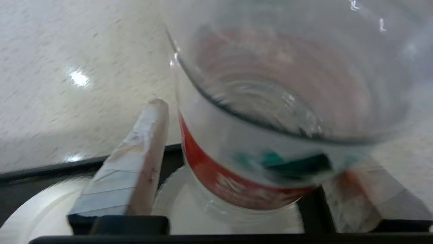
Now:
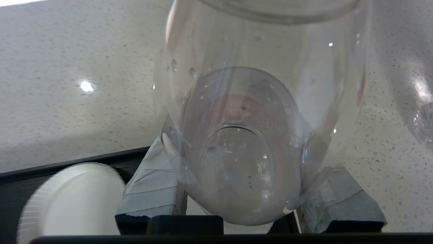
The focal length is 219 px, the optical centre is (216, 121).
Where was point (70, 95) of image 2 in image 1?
[47, 81]
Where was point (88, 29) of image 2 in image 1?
[72, 0]
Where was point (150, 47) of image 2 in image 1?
[149, 24]
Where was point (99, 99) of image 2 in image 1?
[83, 87]
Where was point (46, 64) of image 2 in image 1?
[17, 41]
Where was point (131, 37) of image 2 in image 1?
[125, 11]
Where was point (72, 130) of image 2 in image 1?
[48, 126]
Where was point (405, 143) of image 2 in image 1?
out of view
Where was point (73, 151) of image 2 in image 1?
[48, 153]
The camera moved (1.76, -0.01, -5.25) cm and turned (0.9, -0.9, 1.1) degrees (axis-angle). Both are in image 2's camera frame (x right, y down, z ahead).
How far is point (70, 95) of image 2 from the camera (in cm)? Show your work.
In image 1: (47, 81)
Lens distortion: small
With the camera's turn undone = (47, 81) rotated by (-0.9, 0.9, -1.1) degrees = (52, 88)
Parallax in x = 52 − 70 = -18 px
Pixels from centre = 52 − 216 = -164 px
Depth = (focal length × move right − pixels from centre × move ahead) / parallax = (219 × 1.76 − (-164) × (-5.25)) / (-18) = (385.44 − 861) / (-18) = -475.56 / (-18) = 26.4 cm
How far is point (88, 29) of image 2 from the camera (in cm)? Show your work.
In image 1: (72, 0)
Lens distortion: small
With the camera's turn undone = (72, 0) rotated by (-0.9, 0.9, -1.1) degrees = (76, 8)
Parallax in y = 8 − 29 = -21 px
Pixels from centre = 8 − 121 = -113 px
Depth = (focal length × move down − pixels from centre × move ahead) / parallax = (219 × (-0.01) − (-113) × (-5.25)) / (-21) = (-2.19 − 593.25) / (-21) = -595.44 / (-21) = 28.4 cm
